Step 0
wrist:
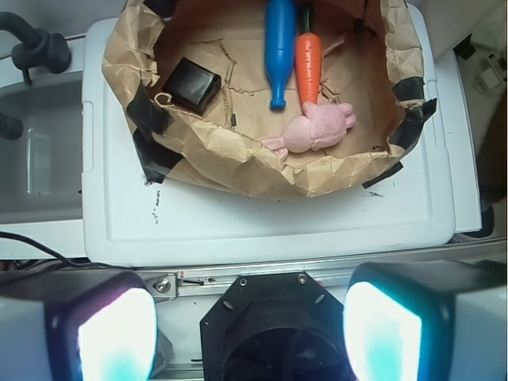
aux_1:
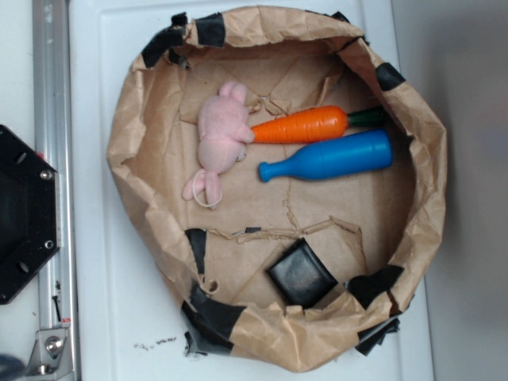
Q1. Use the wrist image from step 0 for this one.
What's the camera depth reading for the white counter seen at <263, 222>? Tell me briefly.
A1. Its depth is about 28.2 cm.

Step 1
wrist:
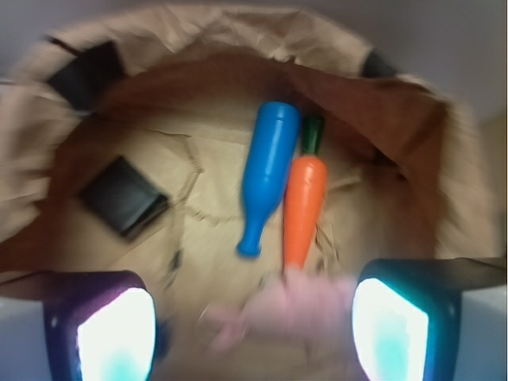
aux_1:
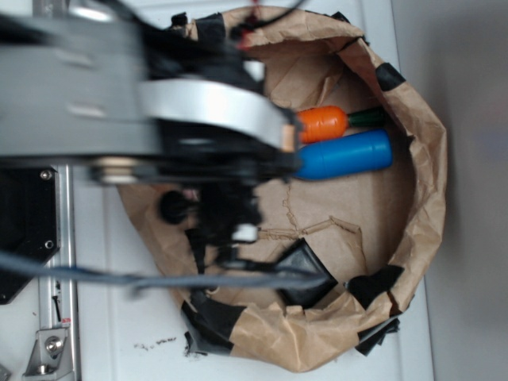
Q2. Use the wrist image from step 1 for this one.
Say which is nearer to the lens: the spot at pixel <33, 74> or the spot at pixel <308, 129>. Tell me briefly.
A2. The spot at pixel <33, 74>, it seems.

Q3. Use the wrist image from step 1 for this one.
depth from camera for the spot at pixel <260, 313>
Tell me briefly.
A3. The spot at pixel <260, 313> sits about 16.4 cm away.

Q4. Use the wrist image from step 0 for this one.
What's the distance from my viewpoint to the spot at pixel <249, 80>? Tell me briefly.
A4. 28.7 cm or so.

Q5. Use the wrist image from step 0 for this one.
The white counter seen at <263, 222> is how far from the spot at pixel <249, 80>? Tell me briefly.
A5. Just about 15.8 cm.

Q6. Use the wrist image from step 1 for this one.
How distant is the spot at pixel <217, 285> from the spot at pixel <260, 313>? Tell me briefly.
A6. It's about 3.5 cm.

